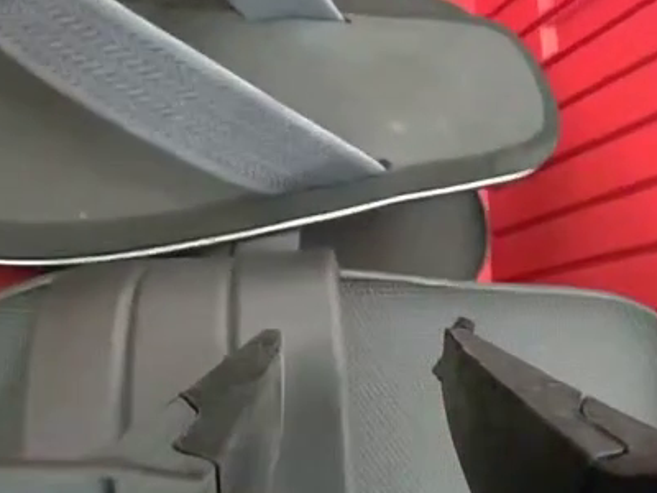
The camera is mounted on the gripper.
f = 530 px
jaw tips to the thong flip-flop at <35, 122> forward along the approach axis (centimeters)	8.6
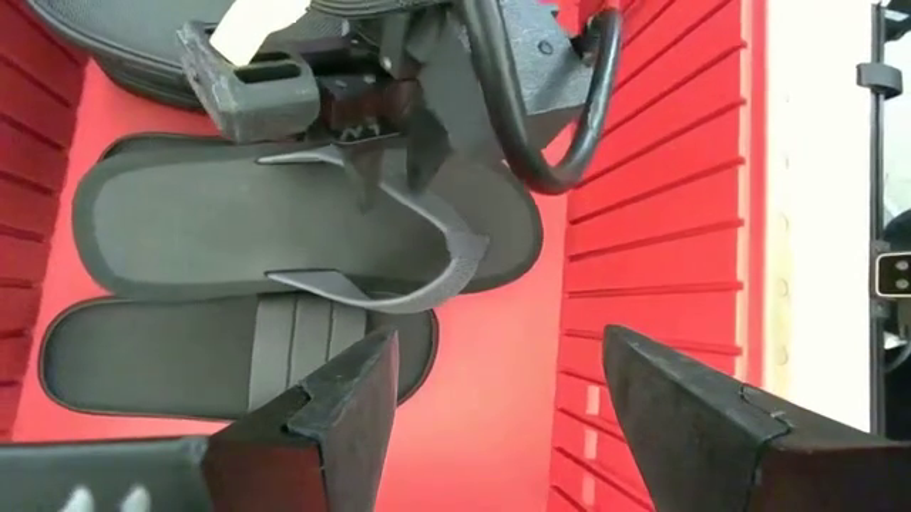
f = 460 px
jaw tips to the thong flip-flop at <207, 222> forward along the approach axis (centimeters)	16.3
